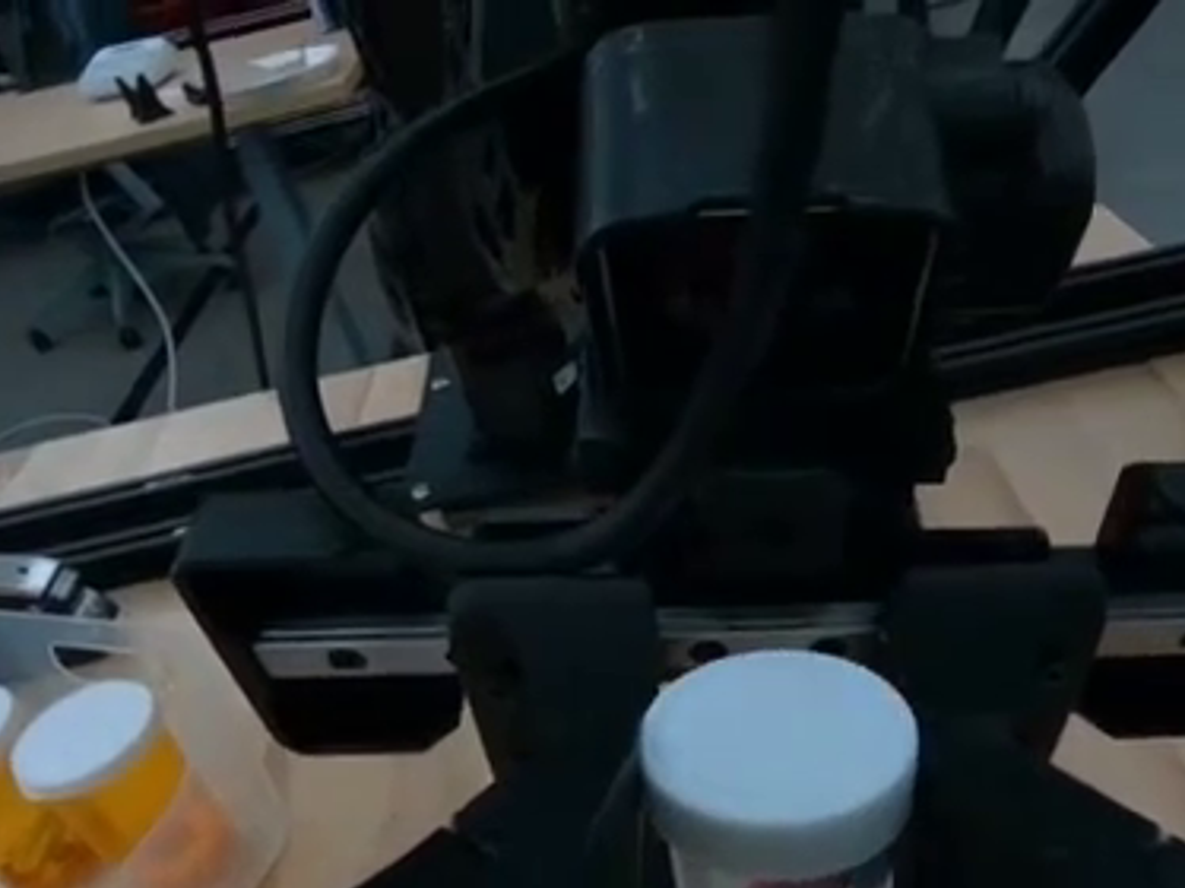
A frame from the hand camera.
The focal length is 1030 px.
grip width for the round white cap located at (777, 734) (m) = 0.024
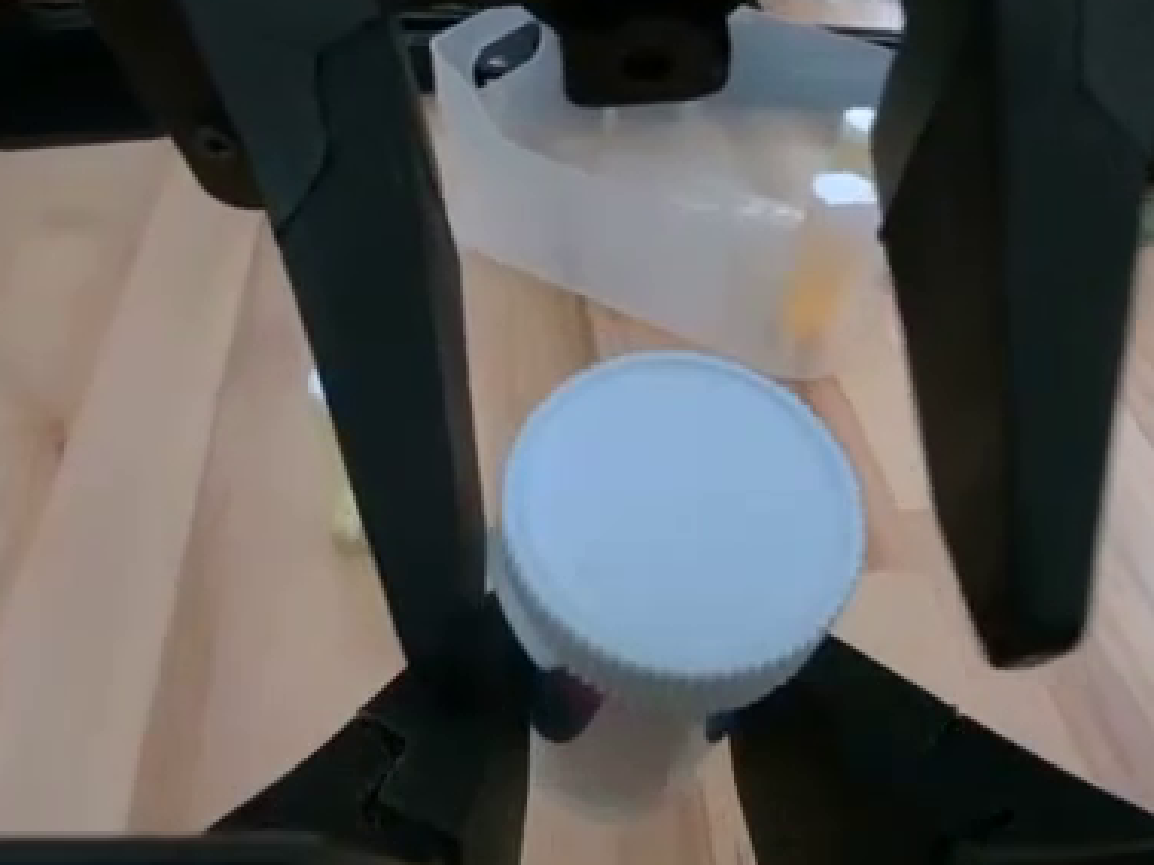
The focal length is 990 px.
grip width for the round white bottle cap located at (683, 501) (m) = 0.027
